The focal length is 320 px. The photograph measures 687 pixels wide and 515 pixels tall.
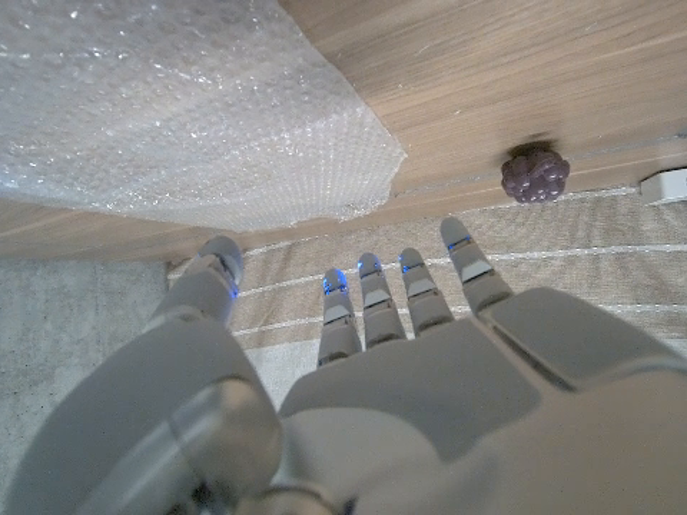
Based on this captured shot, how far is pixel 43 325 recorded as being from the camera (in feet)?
2.686

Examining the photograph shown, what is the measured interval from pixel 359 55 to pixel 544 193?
280mm

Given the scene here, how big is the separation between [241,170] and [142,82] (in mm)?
160

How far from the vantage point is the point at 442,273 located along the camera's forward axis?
2.496 feet

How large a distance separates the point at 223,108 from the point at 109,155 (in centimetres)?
13.4

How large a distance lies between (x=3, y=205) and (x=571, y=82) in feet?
2.004

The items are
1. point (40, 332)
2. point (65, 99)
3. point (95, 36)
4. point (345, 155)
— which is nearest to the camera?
point (95, 36)

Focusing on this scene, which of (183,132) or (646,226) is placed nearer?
(183,132)

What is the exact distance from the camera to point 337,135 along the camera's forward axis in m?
0.291

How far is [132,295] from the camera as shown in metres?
1.025

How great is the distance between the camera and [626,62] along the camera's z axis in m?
0.220

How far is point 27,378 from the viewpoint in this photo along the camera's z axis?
77.9 centimetres

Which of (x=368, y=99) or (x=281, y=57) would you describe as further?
(x=368, y=99)

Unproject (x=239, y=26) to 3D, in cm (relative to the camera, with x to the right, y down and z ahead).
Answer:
(-5.2, -10.7, 16.4)

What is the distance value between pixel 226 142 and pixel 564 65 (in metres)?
0.266

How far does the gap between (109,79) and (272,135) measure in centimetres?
11.6

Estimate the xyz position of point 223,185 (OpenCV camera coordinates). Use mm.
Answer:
(-148, -82, 403)

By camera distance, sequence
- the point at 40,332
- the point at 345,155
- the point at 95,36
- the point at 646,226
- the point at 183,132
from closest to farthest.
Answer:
1. the point at 95,36
2. the point at 183,132
3. the point at 345,155
4. the point at 646,226
5. the point at 40,332

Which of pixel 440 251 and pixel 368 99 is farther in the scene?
pixel 440 251

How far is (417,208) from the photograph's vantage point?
0.644 meters

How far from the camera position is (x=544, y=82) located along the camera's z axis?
0.238 m

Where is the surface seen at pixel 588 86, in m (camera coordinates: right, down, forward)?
(0.194, -0.124, 0.249)

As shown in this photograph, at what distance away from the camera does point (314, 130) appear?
279 mm
